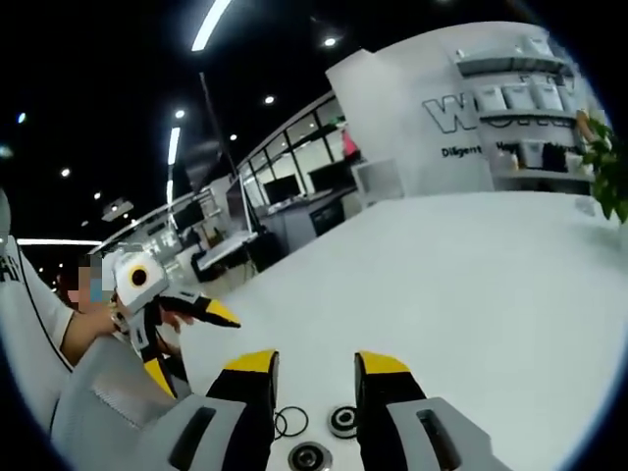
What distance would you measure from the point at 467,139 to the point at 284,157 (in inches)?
141.01

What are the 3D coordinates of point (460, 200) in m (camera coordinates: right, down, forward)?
(0.618, -0.215, 0.714)

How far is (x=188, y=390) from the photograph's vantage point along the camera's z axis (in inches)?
10.26

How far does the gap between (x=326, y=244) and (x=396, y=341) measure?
0.522m

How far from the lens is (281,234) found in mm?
2557

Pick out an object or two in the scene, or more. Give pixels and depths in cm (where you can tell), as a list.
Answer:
- rings [288,422]
- wheel [342,420]: 15.8 cm

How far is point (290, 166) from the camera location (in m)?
4.170

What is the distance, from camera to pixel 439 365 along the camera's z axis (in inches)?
7.57

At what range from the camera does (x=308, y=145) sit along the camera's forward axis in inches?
143.36

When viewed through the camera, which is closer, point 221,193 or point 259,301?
point 259,301

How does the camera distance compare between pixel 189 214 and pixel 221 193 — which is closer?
pixel 189 214

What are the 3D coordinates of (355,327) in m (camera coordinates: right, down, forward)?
(0.064, 0.125, 0.318)

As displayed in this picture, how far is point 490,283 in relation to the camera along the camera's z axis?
10.57 inches

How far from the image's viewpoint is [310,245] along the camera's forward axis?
807 mm

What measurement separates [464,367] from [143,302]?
1.345ft

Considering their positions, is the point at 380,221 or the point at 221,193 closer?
the point at 380,221

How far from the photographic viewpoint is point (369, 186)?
1.794 metres

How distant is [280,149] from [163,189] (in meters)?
3.116
